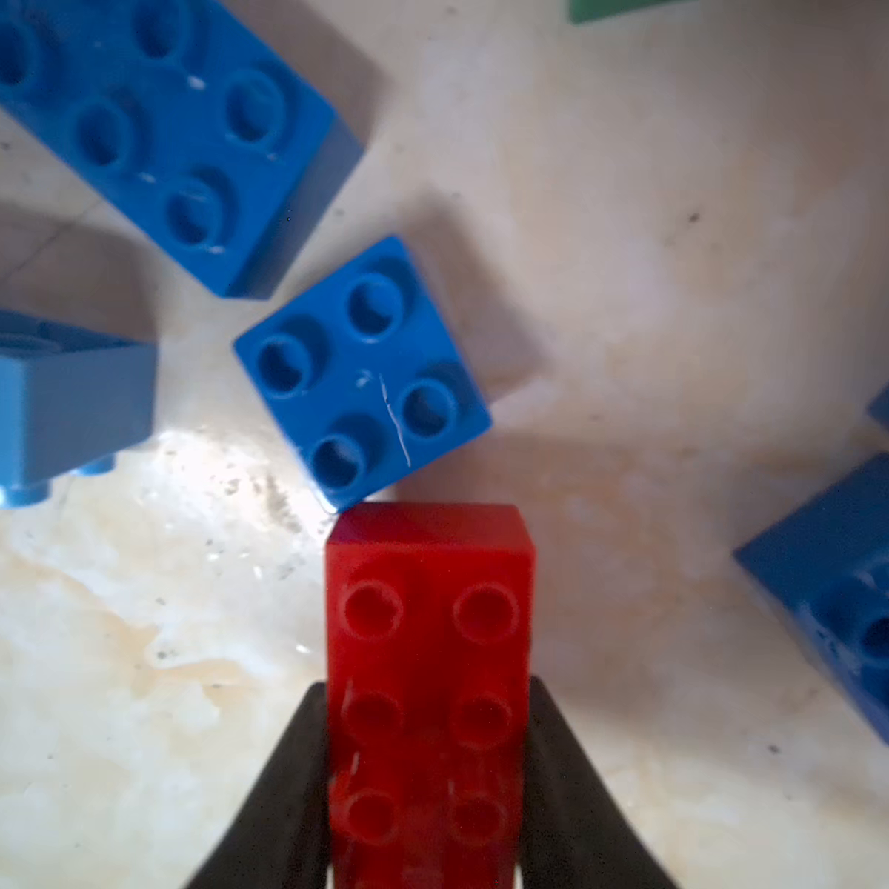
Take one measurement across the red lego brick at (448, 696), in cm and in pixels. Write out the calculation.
True size ≈ 3.1 cm
Opposite edges: (328, 696), (527, 696)
Size in the image = 527 - 328 = 199 px
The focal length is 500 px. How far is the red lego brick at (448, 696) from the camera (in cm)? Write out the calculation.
Distance = focal length × true size / size in the image = 500 × 3.1 / 199 = 7.8 cm
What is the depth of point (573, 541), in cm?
10.2
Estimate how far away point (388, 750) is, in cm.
7.8
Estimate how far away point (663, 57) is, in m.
0.084
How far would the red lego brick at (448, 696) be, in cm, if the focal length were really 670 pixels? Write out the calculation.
Distance = focal length × true size / size in the image = 670 × 3.1 / 199 = 10.4 cm
